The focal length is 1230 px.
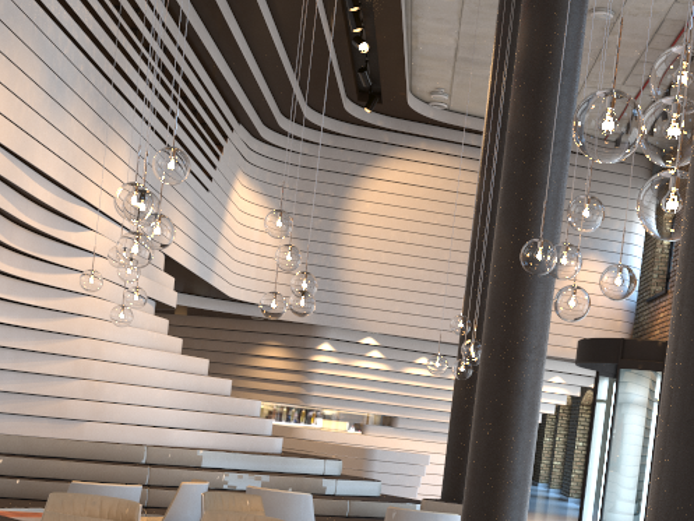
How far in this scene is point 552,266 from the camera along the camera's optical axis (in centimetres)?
558

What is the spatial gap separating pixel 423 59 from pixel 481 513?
10.8 metres

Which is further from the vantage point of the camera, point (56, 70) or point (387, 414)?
point (387, 414)

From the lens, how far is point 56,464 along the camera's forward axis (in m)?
10.6

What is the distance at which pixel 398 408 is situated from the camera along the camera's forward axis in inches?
796

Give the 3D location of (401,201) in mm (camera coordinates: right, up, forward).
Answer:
(855, 886, 19477)

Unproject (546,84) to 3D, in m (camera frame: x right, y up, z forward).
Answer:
(1.11, 0.96, 7.00)

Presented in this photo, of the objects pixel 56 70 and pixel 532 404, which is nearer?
pixel 532 404

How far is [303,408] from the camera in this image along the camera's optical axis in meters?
20.1

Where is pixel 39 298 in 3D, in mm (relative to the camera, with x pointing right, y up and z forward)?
(-2492, -326, 10323)

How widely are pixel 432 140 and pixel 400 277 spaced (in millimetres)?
2149

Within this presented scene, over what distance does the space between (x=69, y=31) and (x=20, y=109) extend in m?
1.18

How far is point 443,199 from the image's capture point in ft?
64.3

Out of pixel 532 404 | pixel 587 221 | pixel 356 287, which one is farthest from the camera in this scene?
pixel 356 287

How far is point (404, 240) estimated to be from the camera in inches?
764

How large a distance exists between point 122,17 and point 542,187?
19.4 feet

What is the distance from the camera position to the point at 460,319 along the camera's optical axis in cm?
996

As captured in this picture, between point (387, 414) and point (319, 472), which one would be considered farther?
point (387, 414)

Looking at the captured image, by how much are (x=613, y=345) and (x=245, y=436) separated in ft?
18.7

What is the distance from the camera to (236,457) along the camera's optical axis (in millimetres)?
11872

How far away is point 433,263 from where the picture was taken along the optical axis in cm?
1947

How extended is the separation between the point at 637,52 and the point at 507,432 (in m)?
9.55

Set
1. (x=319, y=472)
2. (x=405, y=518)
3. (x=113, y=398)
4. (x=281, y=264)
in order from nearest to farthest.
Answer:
(x=281, y=264) → (x=405, y=518) → (x=113, y=398) → (x=319, y=472)
